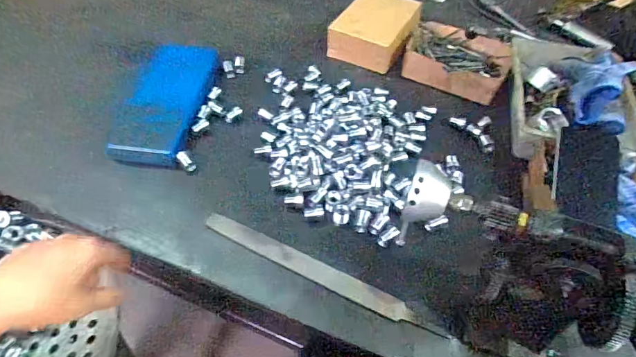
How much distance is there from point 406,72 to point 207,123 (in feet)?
1.16

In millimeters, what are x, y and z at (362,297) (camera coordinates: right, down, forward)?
(49, 130, 433)

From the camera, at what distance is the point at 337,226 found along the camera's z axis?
1.600ft

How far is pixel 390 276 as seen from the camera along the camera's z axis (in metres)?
0.45

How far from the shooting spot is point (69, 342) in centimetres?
44.8

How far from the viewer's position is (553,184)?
50.1 centimetres

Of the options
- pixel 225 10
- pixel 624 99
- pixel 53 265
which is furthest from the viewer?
pixel 225 10

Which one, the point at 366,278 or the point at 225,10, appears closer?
the point at 366,278

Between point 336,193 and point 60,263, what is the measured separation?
297mm

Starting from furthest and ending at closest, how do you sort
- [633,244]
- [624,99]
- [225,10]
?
[225,10] > [624,99] > [633,244]

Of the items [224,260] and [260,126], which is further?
[260,126]

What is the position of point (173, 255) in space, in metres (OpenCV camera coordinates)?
(-0.168, 0.089, 0.466)

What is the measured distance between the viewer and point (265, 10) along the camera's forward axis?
0.88 m

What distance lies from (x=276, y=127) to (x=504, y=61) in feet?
1.37

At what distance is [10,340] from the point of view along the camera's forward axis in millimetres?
443

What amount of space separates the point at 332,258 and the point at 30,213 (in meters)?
0.39

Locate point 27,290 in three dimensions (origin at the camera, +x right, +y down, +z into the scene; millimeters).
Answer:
(-212, 82, 296)

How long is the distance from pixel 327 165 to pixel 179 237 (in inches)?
8.03

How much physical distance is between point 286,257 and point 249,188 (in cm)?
11.1

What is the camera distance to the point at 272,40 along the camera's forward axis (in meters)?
0.84

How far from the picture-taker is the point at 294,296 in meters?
0.45

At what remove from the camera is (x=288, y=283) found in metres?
0.45

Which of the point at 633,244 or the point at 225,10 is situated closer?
the point at 633,244
